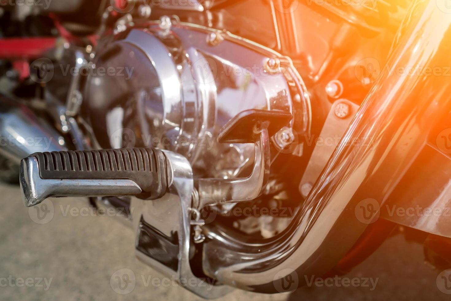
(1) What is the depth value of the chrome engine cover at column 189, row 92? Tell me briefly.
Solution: It's about 26.7in away.
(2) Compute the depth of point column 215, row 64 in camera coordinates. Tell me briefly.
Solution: That's 26.4in.
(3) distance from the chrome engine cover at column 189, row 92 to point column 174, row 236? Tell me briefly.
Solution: Looks like 6.3in.
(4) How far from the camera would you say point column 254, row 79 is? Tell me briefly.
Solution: Approximately 25.2in.
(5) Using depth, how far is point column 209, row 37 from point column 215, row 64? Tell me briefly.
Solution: They're about 1.3in apart.
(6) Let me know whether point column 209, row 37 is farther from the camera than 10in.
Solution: Yep.
